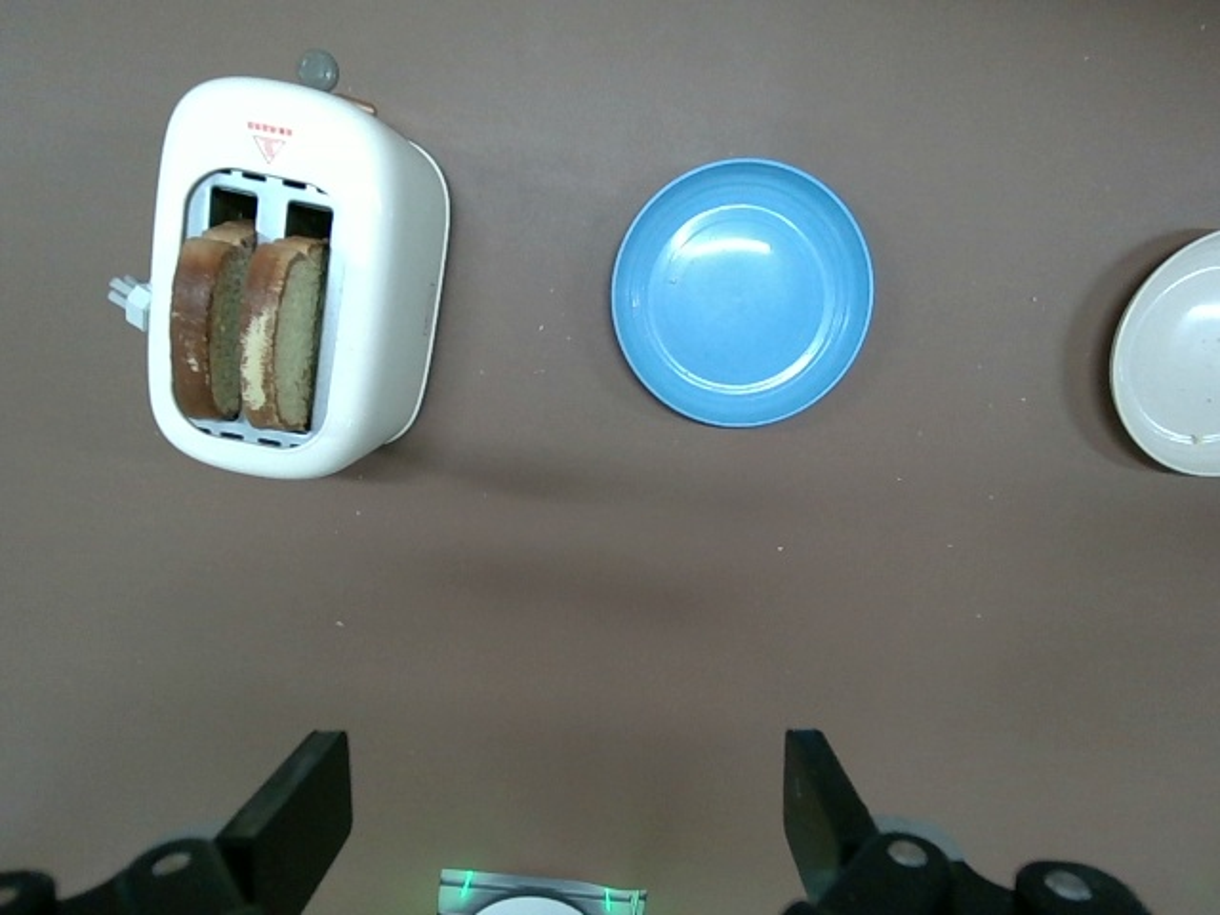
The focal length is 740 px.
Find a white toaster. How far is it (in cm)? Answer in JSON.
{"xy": [382, 248], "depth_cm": 41.4}
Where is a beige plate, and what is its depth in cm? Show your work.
Pixel: (1177, 363)
Edges: (1164, 262), (1164, 466)
Size in the image = 466 - 262 = 204 px
Actual size: about 16.6 cm
Depth = focal length * actual size / size in the image = 740 * 16.6 / 204 = 60.2 cm
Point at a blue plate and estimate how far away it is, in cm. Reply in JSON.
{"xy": [742, 292], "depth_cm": 57.2}
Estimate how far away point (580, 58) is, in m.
0.54
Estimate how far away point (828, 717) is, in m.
0.67
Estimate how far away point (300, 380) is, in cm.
41.3
